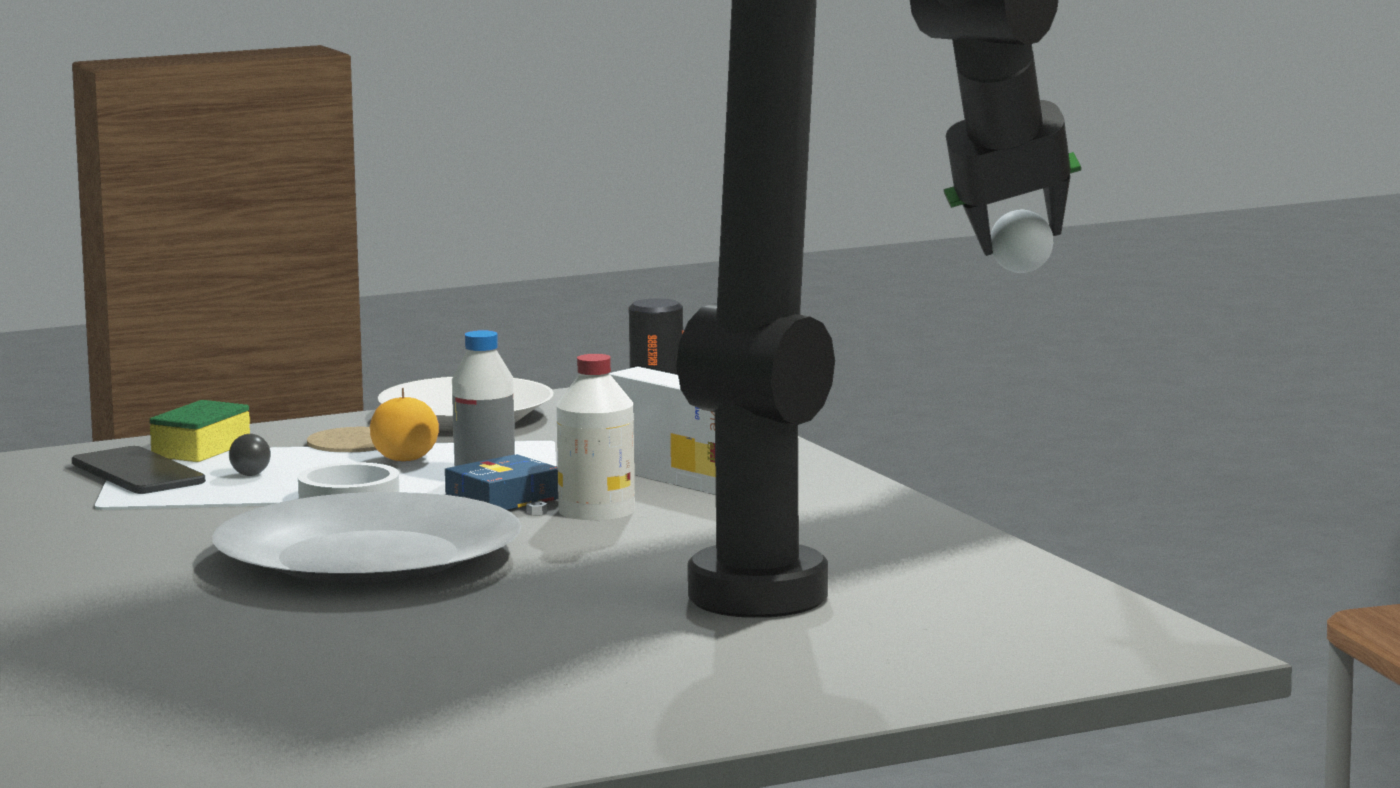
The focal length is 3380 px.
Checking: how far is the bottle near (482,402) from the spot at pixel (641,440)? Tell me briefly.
I'd say 0.16 m.

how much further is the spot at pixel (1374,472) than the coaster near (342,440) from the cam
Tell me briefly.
Around 2.93 m, I think.

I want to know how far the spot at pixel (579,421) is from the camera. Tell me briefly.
It's about 3.01 m away.

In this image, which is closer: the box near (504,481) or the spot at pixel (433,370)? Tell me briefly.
The box near (504,481) is nearer.

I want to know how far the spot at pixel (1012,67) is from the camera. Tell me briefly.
Roughly 2.87 m.

